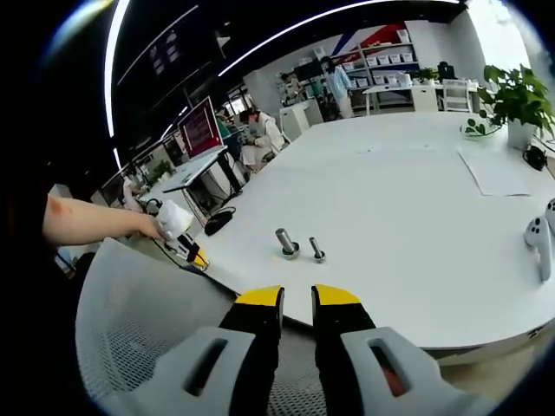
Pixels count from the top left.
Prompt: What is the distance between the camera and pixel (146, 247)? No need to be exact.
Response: Its depth is about 262 centimeters.

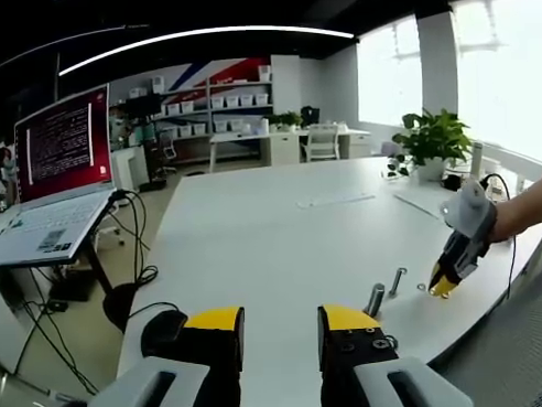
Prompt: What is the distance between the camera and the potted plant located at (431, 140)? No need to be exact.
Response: Its depth is about 85 centimeters.

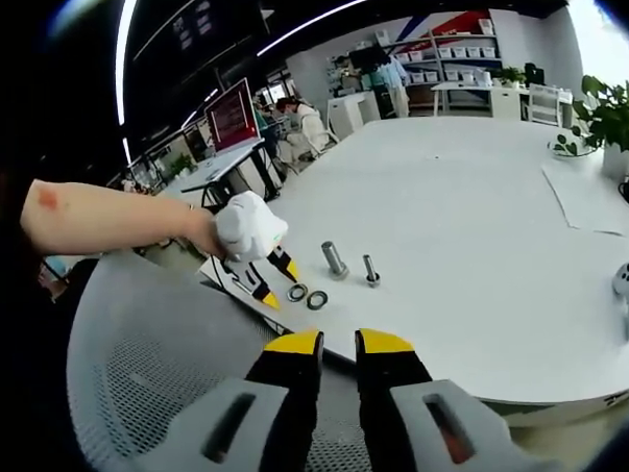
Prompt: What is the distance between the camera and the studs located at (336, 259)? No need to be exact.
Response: Its depth is about 34 centimeters.

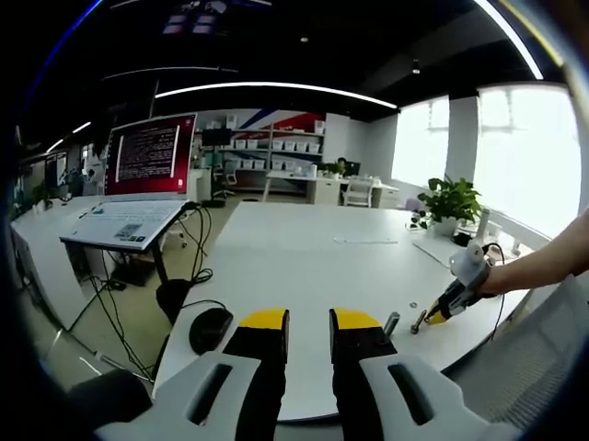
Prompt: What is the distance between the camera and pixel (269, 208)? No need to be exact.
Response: Its depth is about 116 centimeters.

